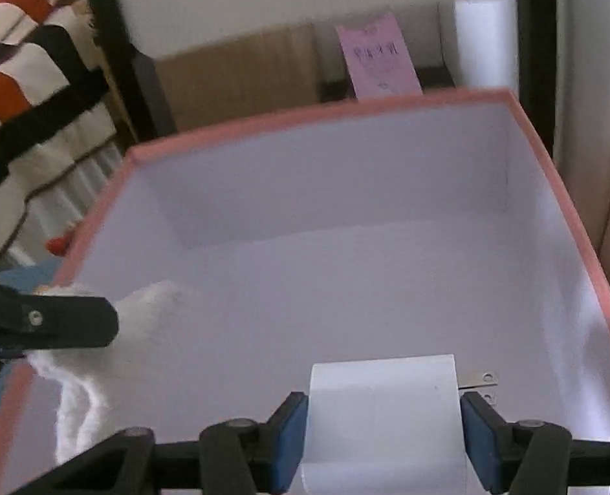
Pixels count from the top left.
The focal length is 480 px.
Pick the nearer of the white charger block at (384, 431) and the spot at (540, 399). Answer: the white charger block at (384, 431)
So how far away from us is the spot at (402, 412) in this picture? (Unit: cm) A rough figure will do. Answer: approximately 12 cm
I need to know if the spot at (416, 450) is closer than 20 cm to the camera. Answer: yes
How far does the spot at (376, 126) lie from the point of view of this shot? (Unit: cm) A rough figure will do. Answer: approximately 35 cm
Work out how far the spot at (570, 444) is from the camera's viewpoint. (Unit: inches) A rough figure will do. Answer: approximately 3 in
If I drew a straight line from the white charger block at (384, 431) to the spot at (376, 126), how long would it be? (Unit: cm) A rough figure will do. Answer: approximately 27 cm
